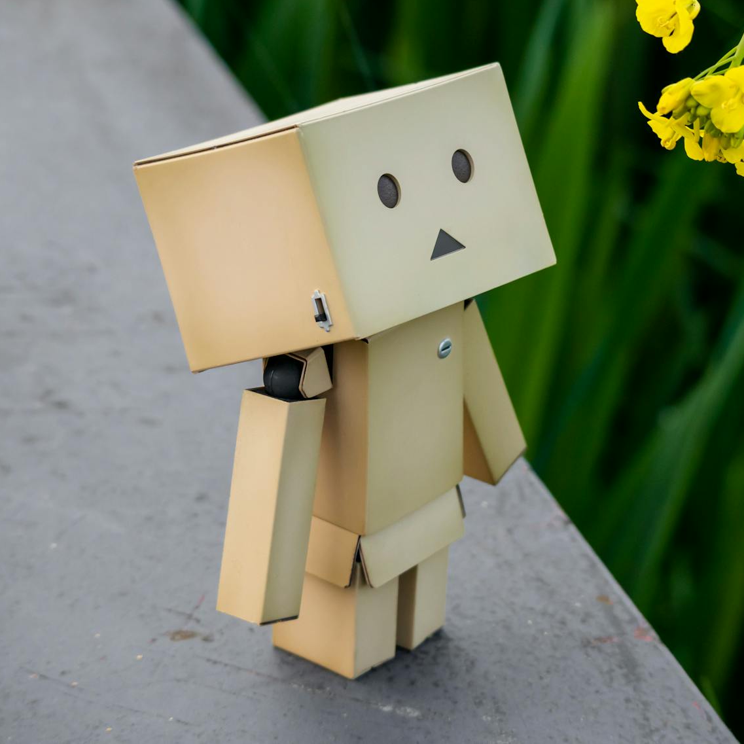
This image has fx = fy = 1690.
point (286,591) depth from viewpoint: 40.2 centimeters.
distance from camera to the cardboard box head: 38.3 centimeters.
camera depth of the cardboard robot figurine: 40.5 centimeters.
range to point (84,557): 48.0 centimeters.
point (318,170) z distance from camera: 37.8 centimeters.
